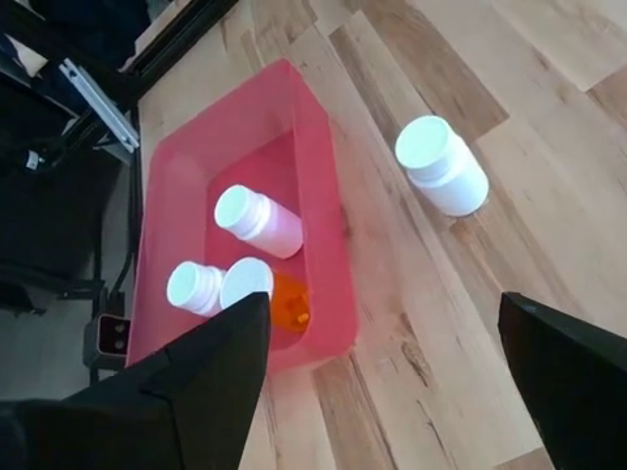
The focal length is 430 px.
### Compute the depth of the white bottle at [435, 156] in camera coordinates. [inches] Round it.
10

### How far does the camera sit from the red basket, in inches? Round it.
18

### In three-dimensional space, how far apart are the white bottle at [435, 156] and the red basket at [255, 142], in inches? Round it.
10

